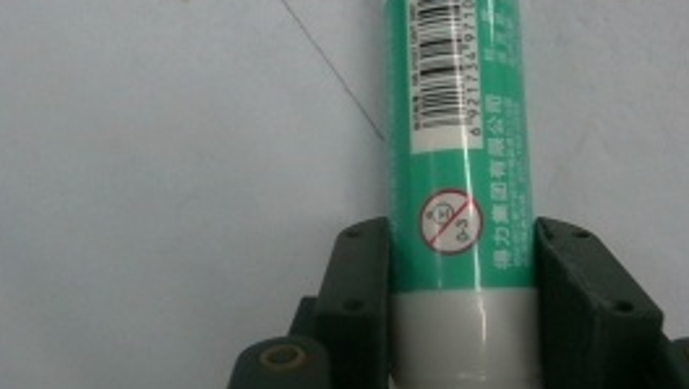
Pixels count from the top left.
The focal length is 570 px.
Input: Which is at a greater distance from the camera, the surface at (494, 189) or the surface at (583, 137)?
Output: The farther one is the surface at (583, 137).
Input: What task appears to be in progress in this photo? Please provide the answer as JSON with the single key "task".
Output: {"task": "grasping a green and white tube between two dark gripper jaws"}
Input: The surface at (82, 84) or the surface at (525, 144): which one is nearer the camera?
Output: The surface at (525, 144) is nearer.
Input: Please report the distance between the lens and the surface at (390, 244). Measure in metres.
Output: It's roughly 0.088 m from the lens.
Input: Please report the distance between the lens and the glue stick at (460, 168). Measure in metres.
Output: Around 0.081 m.
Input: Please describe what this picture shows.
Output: The picture shows a green and white cylindrical tube with a barcode and Chinese text, positioned between two dark gripper jaws against a plain, pale background.
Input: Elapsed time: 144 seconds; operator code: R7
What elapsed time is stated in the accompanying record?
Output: The stated elapsed time is 144 seconds.
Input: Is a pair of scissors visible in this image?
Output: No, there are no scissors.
